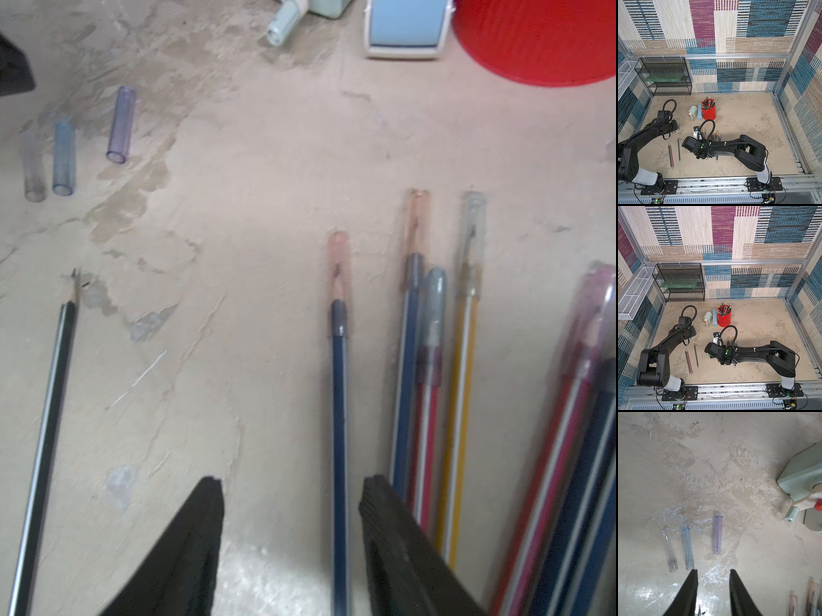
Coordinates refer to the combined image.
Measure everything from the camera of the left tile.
(1) Based on this photo, what's the distance between the capped dark blue pencil seen at x=339, y=427 and the table seen at x=231, y=161? A rough figure will do. Answer in a sentence.
Solution: The straight-line distance between the capped dark blue pencil seen at x=339, y=427 and the table seen at x=231, y=161 is 0.15 metres.
(2) Is the capped dark blue pencil seen at x=339, y=427 at less than 0.4 metres from the camera? (Y/N)
Solution: Y
(3) The table seen at x=231, y=161 is how far from the camera? A rough figure will do. Answer in a sentence.
Solution: The range from the camera to the table seen at x=231, y=161 is 0.20 metres.
(4) Determine whether pixel x=443, y=300 or pixel x=442, y=134 is closer to the camera. Answer in a sentence.
Solution: Out of pixel x=443, y=300 and pixel x=442, y=134, closest to the camera is pixel x=443, y=300.
(5) Who is nearer to the camera, pixel x=69, y=569 or pixel x=114, y=201? Answer in a sentence.
Solution: From the camera's viewpoint, the closer of pixel x=69, y=569 and pixel x=114, y=201 is pixel x=69, y=569.
(6) Does pixel x=46, y=230 or pixel x=547, y=305 sit farther from the camera? Answer in a sentence.
Solution: Of pixel x=46, y=230 and pixel x=547, y=305, the one with the larger depth is pixel x=46, y=230.
(7) Depth to the tabletop seen at x=231, y=214, please. A rough figure will do. Answer in a sentence.
Solution: Along the camera's viewing axis, the tabletop seen at x=231, y=214 is 0.19 metres out.
